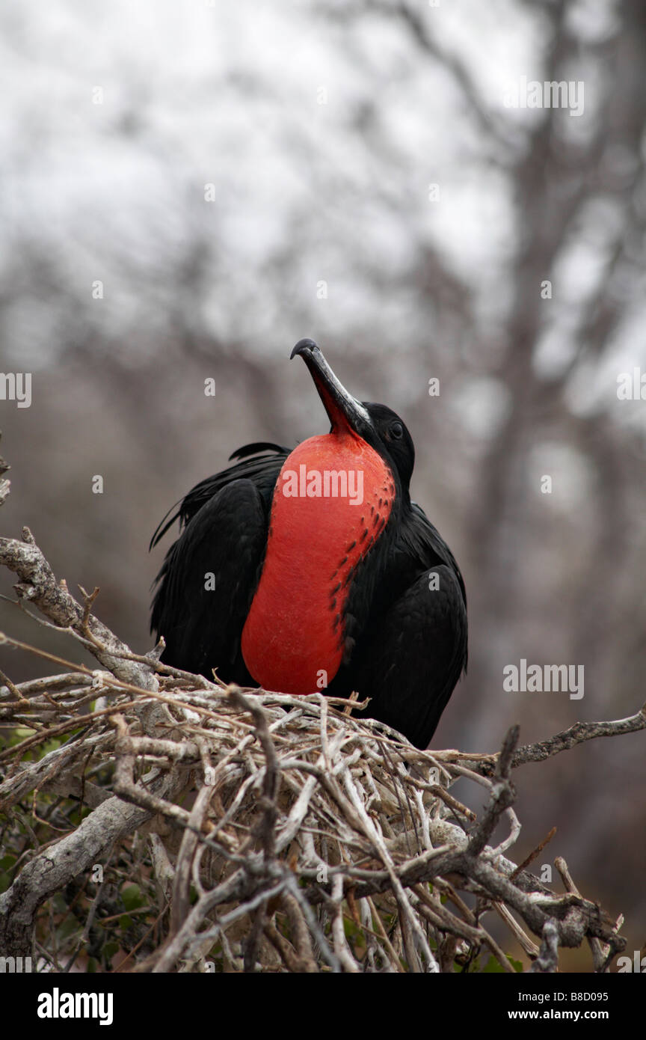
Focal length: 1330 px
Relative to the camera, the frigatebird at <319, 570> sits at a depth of 1.27m.
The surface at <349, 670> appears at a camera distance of 1.36m.
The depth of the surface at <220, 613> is 1.33m.
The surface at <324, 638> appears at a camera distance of 1.30m.
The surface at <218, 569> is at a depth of 1.32m.
